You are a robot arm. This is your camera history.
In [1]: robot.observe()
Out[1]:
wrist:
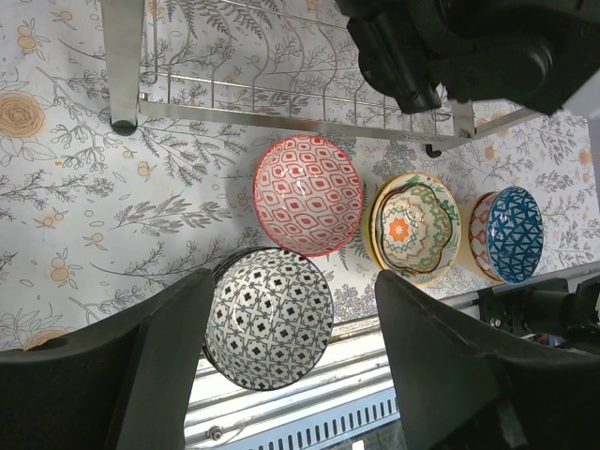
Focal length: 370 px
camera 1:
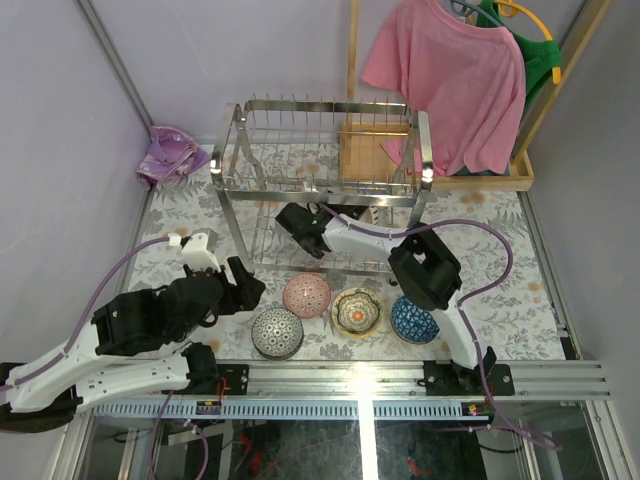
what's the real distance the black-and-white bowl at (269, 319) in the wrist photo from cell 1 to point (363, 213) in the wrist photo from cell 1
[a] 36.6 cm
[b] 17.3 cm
b
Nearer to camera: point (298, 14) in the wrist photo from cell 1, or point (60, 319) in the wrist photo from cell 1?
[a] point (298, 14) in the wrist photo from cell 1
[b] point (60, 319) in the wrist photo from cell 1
b
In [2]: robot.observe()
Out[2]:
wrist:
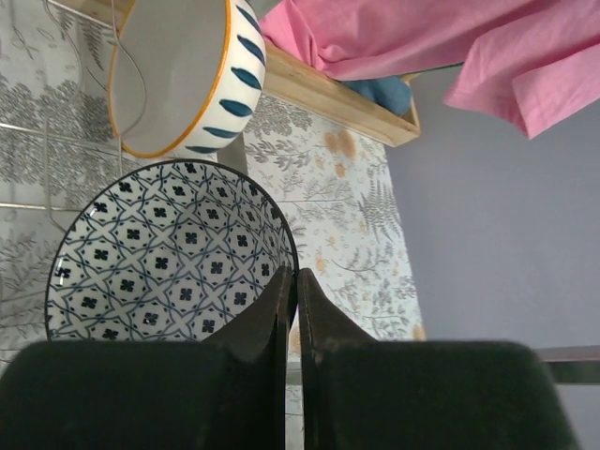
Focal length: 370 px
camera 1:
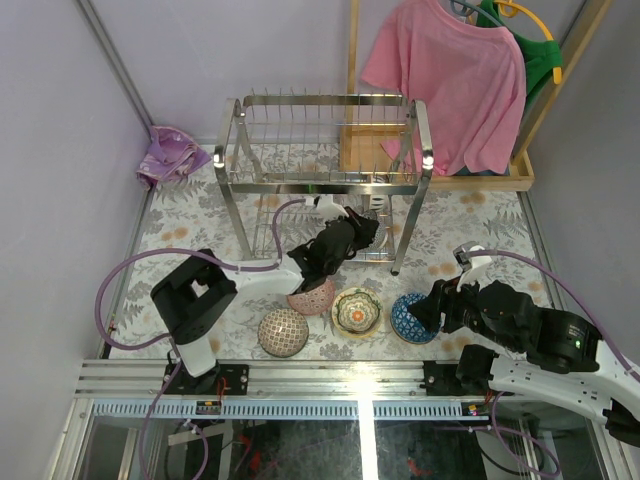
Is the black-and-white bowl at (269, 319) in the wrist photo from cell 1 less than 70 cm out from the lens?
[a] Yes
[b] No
a
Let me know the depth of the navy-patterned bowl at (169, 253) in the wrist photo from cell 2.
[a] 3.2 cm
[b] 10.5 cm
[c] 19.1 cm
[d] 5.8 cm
c
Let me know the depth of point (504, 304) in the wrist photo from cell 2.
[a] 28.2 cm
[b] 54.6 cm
b
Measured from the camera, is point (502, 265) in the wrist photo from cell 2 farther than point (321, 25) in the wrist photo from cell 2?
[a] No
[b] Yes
b
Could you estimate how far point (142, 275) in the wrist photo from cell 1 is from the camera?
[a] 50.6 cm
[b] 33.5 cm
b
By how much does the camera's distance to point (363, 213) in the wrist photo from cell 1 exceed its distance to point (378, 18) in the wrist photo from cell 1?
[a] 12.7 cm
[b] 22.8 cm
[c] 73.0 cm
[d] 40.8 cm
b
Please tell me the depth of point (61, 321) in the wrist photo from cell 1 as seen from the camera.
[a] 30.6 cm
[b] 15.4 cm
a
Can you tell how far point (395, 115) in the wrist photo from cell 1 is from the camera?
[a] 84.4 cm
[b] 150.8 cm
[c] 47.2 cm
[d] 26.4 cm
c
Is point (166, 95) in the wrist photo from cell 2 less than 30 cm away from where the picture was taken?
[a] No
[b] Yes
b
